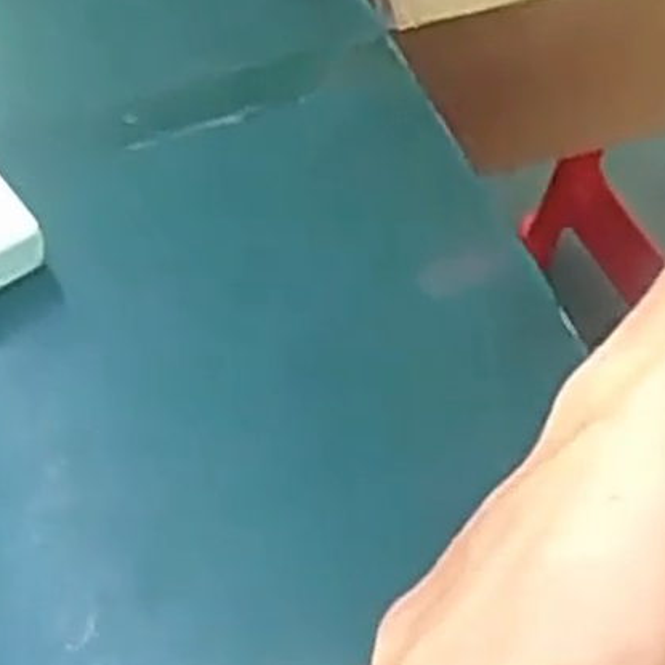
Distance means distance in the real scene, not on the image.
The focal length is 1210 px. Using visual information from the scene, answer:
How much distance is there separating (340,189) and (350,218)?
0.014m

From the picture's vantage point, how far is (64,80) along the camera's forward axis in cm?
48.5

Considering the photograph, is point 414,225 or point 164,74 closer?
point 414,225

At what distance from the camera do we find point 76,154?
1.520ft

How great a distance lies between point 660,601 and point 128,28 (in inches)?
13.61

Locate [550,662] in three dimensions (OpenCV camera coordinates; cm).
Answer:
(4.4, 6.7, 24.1)

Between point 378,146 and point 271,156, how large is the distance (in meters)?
0.040

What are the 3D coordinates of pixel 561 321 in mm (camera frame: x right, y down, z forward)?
(78, -4, 411)

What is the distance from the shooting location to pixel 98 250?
0.443 m

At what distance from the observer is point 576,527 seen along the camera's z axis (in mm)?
260

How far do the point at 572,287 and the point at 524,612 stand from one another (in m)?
1.094

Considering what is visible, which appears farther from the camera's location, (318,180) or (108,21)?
(108,21)

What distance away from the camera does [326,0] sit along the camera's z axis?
505 millimetres

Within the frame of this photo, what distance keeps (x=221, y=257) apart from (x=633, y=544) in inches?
8.59

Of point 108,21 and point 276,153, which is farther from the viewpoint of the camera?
point 108,21

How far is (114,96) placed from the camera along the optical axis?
480 mm

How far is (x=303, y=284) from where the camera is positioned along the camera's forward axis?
42.8cm

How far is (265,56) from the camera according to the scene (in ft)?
1.597

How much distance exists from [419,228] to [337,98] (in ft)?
0.233

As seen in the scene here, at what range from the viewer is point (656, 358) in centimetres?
29.2

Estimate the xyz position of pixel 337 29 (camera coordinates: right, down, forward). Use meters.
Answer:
(0.002, -0.120, 0.494)
